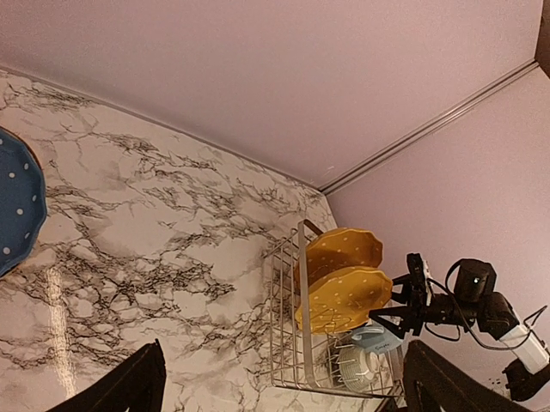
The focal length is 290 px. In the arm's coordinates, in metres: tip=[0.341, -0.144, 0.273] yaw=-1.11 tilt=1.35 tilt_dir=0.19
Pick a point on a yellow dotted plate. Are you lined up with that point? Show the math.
Yellow dotted plate: pixel (342, 296)
Going straight down, the gripper lands at: (86, 385)
Gap right in the picture ≈ 0.343 m
Gap up in the picture ≈ 0.221 m
Picture right, in the arm's axes = (cos(yaw), sin(yaw)) = (cos(-1.11), sin(-1.11)) = (0.445, -0.896)
Picture up, in the arm's axes = (-sin(yaw), cos(yaw)) = (0.896, 0.445)
Move = gap right × picture right + gap up × picture up = 0.343 × (0.445, -0.896) + 0.221 × (0.896, 0.445) = (0.351, -0.209) m
Target = tip + move = (0.341, -0.144) + (0.351, -0.209) = (0.692, -0.353) m
Length of the move = √(0.351² + (-0.209)²) = 0.409 m
Lined up (within 0.02 m)? 0.409 ≥ 0.02, so no
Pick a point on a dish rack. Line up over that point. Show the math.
Dish rack: pixel (306, 352)
Going straight down, the gripper lands at: (86, 385)
Gap right in the picture ≈ 0.236 m
Gap up in the picture ≈ 0.095 m
Picture right, in the arm's axes = (cos(yaw), sin(yaw)) = (cos(-1.11), sin(-1.11)) = (0.445, -0.896)
Picture up, in the arm's axes = (-sin(yaw), cos(yaw)) = (0.896, 0.445)
Move = gap right × picture right + gap up × picture up = 0.236 × (0.445, -0.896) + 0.095 × (0.896, 0.445) = (0.190, -0.169) m
Target = tip + move = (0.341, -0.144) + (0.190, -0.169) = (0.531, -0.313) m
Length of the move = √(0.190² + (-0.169)²) = 0.254 m
Lined up before the move (within 0.02 m)? 0.254 ≥ 0.02, so no
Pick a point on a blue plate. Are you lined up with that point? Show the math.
Blue plate: pixel (31, 199)
Going straight down, the gripper lands at: (86, 385)
Gap right in the picture ≈ -0.140 m
Gap up in the picture ≈ 0.146 m
Picture right, in the arm's axes = (cos(yaw), sin(yaw)) = (cos(-1.11), sin(-1.11)) = (0.445, -0.896)
Picture up, in the arm's axes = (-sin(yaw), cos(yaw)) = (0.896, 0.445)
Move = gap right × picture right + gap up × picture up = -0.140 × (0.445, -0.896) + 0.146 × (0.896, 0.445) = (0.069, 0.190) m
Target = tip + move = (0.341, -0.144) + (0.069, 0.190) = (0.410, 0.046) m
Length of the move = √(0.069² + 0.190²) = 0.202 m
Lined up (within 0.02 m)? 0.202 ≥ 0.02, so no
